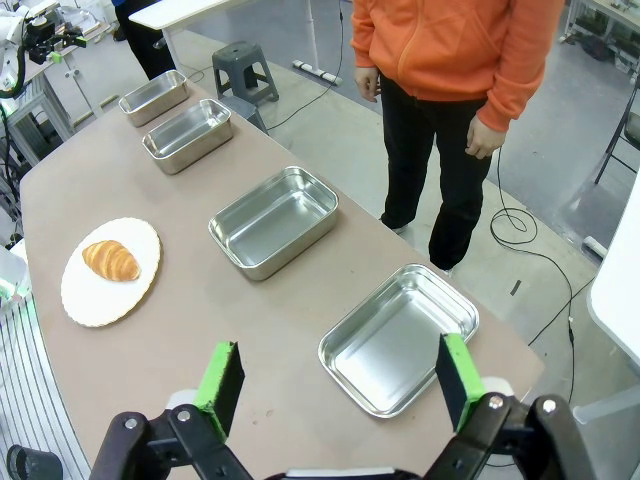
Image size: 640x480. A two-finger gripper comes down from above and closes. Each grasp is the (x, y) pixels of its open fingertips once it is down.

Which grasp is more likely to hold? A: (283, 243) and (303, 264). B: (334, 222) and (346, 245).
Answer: A

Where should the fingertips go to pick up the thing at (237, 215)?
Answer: [[310, 221], [343, 234]]

